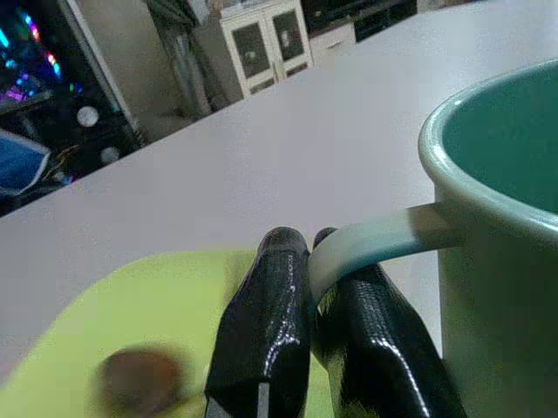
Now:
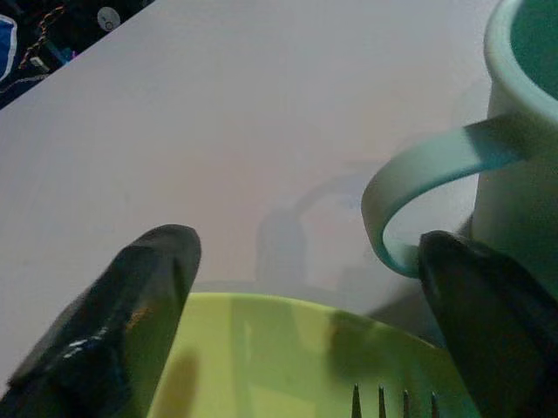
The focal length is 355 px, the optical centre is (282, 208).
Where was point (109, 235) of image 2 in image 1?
[112, 252]
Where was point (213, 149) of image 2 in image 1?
[177, 212]
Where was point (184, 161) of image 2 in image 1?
[160, 218]
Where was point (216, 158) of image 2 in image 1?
[178, 216]
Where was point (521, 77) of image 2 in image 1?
moved
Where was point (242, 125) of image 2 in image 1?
[194, 202]
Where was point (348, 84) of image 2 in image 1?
[250, 183]
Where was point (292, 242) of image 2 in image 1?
[209, 243]
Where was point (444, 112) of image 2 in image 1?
[287, 193]
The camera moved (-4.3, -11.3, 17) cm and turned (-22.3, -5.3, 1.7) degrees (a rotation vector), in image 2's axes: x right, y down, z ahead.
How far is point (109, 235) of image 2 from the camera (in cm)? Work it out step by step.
Same point in image 1: (112, 252)
Lens distortion: small
With the camera's turn undone = (112, 252) rotated by (22.3, 5.3, -1.7) degrees = (147, 117)
Disparity in y = 117 - 235 = -118 px
Pixels from centre = 117 - 208 = -91 px
Depth = (focal length × move down - pixels from centre × move ahead) / disparity = (355 × (-11.3) - (-91) × 17) / (-118) = (-4011.5 - (-1547)) / (-118) = -2464.5 / (-118) = 20.9 cm
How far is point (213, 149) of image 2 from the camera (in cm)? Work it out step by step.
Same point in image 1: (177, 212)
Lens distortion: small
With the camera's turn undone = (177, 212) rotated by (22.3, 5.3, -1.7) degrees = (204, 72)
Disparity in y = 72 - 149 = -77 px
Pixels from centre = 72 - 208 = -136 px
Depth = (focal length × move down - pixels from centre × move ahead) / disparity = (355 × (-11.3) - (-136) × 17) / (-77) = (-4011.5 - (-2312)) / (-77) = -1699.5 / (-77) = 22.1 cm
